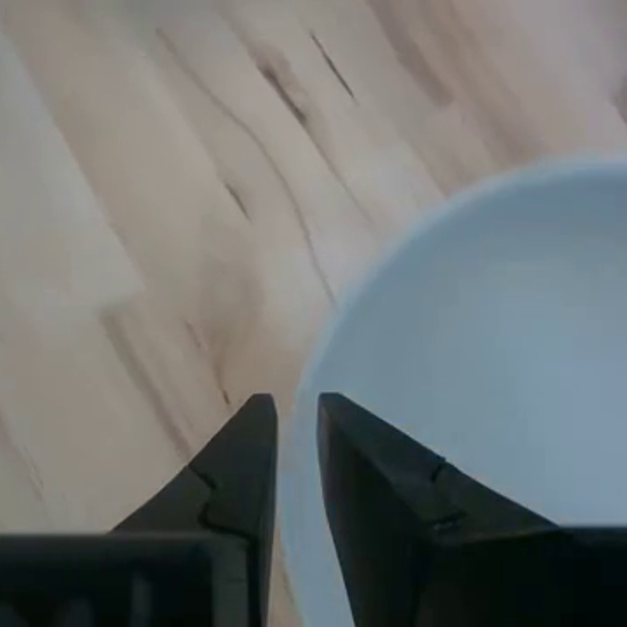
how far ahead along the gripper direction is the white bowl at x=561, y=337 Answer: ~7.7 cm
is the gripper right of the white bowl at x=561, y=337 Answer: no
